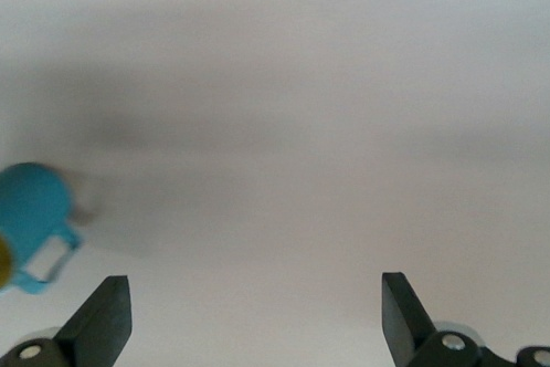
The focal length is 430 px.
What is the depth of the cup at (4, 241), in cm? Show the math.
True size ≈ 10.2 cm
Endpoints: (1, 171), (6, 288)
Size in pixels = sqrt((6 - 1)^2 + (288 - 171)^2) = 117 px
Depth = focal length * true size / size in pixels = 430 * 10.2 / 117 = 37.5 cm
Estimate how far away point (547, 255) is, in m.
0.433
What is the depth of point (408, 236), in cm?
42.9
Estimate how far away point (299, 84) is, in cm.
38.2
